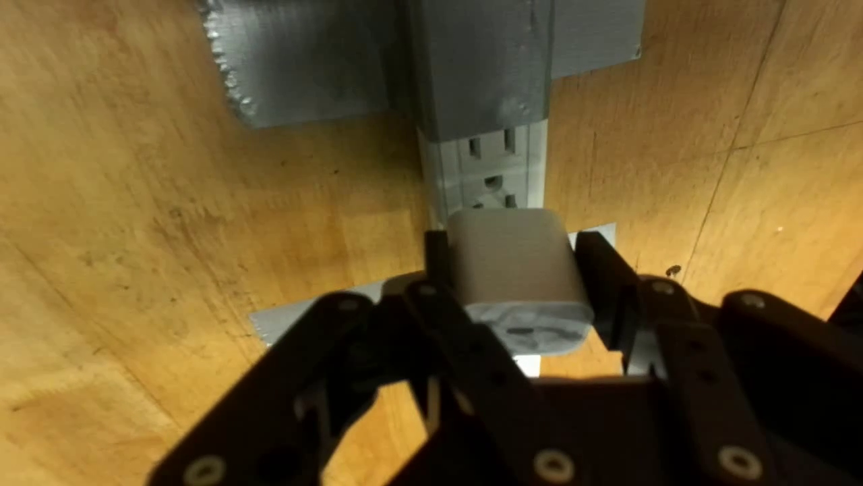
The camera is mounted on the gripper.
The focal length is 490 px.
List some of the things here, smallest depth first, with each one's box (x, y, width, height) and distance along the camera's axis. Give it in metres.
gray duct tape: [200, 0, 444, 141], 0.151 m
white power strip: [418, 120, 129, 109], 0.180 m

